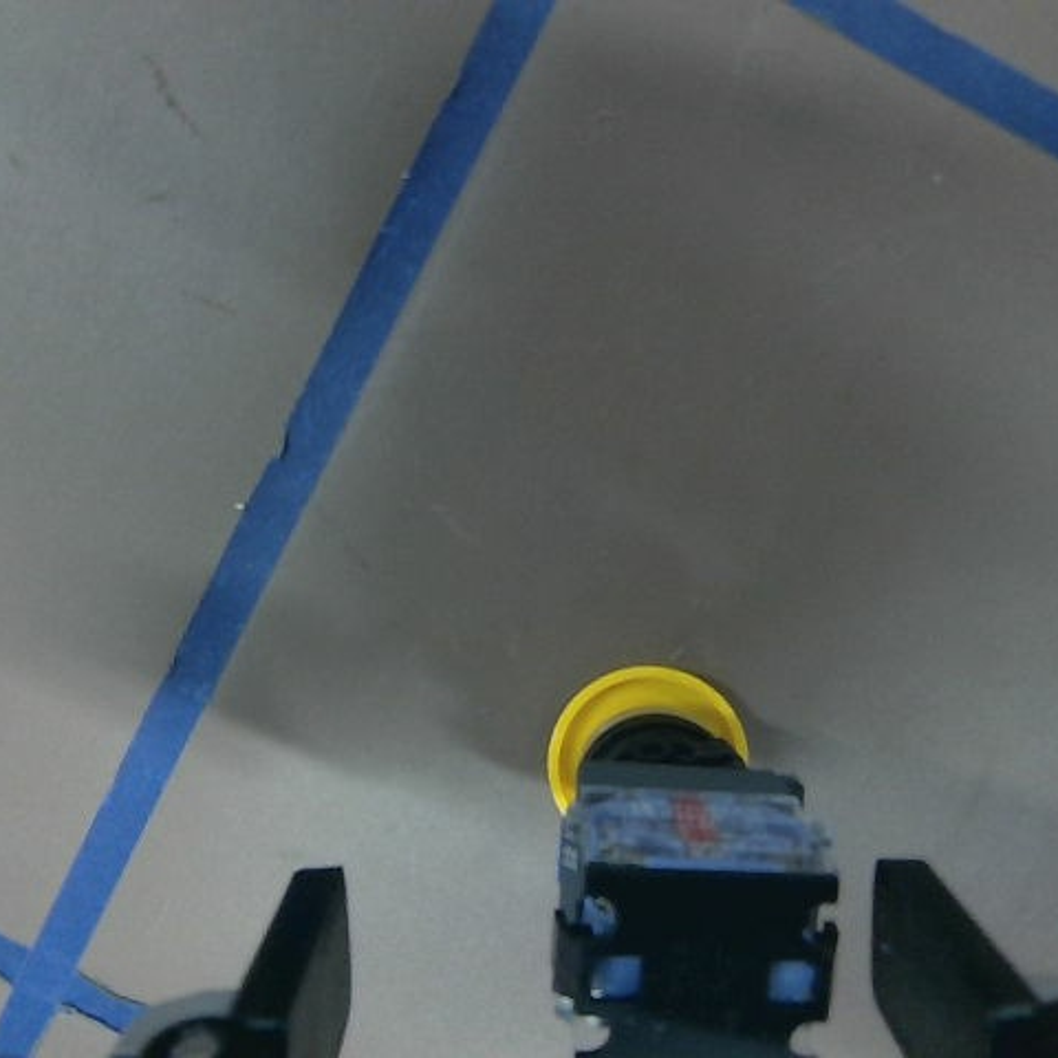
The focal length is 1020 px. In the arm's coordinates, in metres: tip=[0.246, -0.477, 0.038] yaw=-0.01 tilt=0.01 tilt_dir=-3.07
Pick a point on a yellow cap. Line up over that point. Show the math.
Yellow cap: at (635, 693)
Spot straight below the gripper: (605, 899)
Offset right in the picture ≈ 0.009 m
Offset up in the picture ≈ 0.021 m
Picture right, in the arm's axes = (cos(yaw), sin(yaw)) = (cos(-0.01), sin(-0.01)) = (1.000, -0.010)
Picture up, in the arm's axes = (-sin(yaw), cos(yaw)) = (0.010, 1.000)
Move = offset right * picture right + offset up * picture up = 0.009 * (1.000, -0.010) + 0.021 * (0.010, 1.000) = (0.009, 0.021) m
Goal = tip + move = (0.246, -0.477) + (0.009, 0.021) = (0.255, -0.456) m
Distance to move = sqrt(0.009^2 + 0.021^2) = 0.023 m
Already lined up (within 0.02 m)? 0.023 >= 0.02, so no
